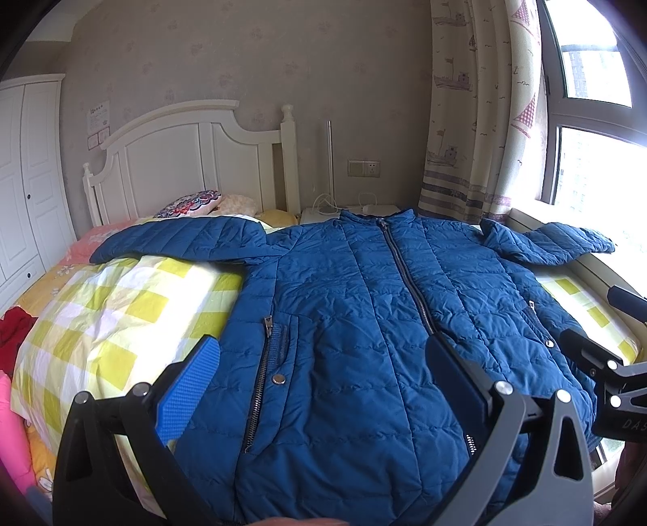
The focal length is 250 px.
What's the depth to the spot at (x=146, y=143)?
1.041 metres.
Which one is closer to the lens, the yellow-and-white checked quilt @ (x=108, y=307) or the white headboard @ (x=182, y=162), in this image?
Should be the yellow-and-white checked quilt.
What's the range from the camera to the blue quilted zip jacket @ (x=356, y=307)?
Close to 0.319 metres.
